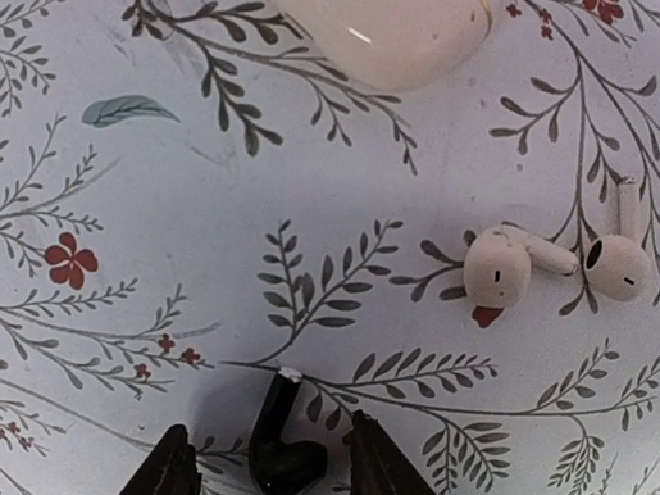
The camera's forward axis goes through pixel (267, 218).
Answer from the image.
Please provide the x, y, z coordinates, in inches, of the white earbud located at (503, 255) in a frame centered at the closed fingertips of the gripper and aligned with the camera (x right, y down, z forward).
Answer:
(1.8, -1.8, -0.6)
